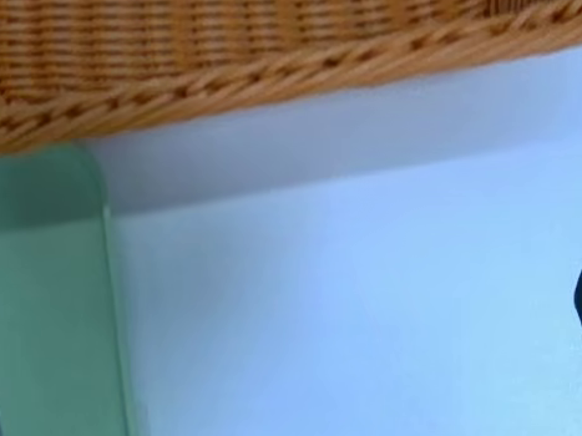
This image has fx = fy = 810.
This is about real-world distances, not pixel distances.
[request] Distance from point column 147, row 182 to point column 480, row 41?
[reply] 157 mm
[request] Give the 3D distance separating point column 295, row 127 and point column 416, row 41.
[reply] 97 mm
[request] What is the depth value of point column 555, row 96?
[reply] 370 mm
[request] Estimate depth: point column 480, row 41.
[reply] 283 mm
[request] Who's farther from the camera here, point column 295, row 127 or point column 182, row 110?
[reply] point column 295, row 127
